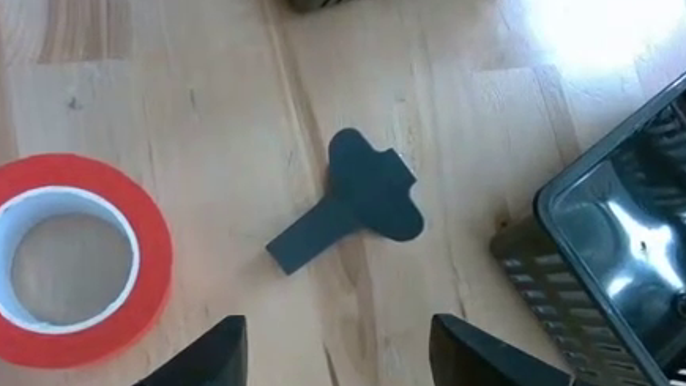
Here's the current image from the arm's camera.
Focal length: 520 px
Slicing the image top to bottom at a point between the dark staple remover at (x=352, y=211) and the red tape roll at (x=52, y=259), would the dark staple remover at (x=352, y=211) be in the left or right half?
right
For a vector drawn from the red tape roll at (x=52, y=259) to the dark staple remover at (x=352, y=211) in image coordinates, does its horizontal component point right or left?
right
